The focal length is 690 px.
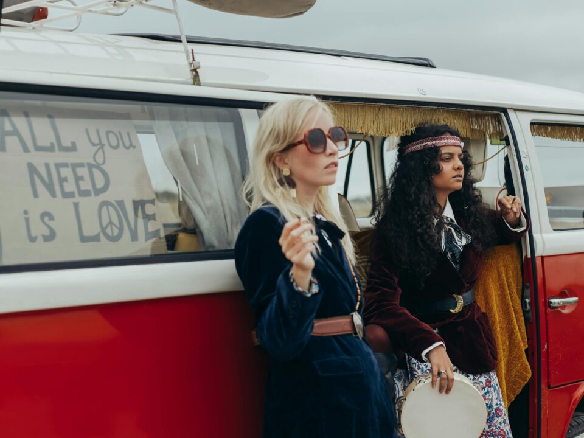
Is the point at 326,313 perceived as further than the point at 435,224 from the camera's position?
No

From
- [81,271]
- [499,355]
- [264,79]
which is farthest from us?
[499,355]

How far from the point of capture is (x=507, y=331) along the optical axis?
3445mm

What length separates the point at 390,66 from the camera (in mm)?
3368

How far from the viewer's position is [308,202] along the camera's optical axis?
7.53ft

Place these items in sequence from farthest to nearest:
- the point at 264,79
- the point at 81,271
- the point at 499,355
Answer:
the point at 499,355, the point at 264,79, the point at 81,271

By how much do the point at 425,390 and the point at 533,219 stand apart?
3.99 ft

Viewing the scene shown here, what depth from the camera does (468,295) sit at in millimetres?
3162

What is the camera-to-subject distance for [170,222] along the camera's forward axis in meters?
2.39

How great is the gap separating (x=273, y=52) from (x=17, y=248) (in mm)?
1487

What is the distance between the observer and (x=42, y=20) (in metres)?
2.73

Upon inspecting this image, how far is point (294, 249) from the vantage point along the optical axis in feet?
6.11

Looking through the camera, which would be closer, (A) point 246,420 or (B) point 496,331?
(A) point 246,420

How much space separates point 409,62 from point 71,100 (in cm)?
204

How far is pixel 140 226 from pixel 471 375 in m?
1.67

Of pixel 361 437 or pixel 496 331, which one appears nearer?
pixel 361 437

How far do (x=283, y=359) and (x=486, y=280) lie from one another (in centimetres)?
172

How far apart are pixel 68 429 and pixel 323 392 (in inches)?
30.3

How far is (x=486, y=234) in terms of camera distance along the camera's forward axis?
10.7 feet

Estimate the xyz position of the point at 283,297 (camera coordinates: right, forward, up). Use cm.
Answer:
(-2, 192, -22)

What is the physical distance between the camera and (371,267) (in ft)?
10.0

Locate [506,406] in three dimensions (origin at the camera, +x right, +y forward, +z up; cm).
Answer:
(105, 339, -92)

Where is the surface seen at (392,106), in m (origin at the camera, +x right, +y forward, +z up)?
(0.45, 3.11, 0.50)
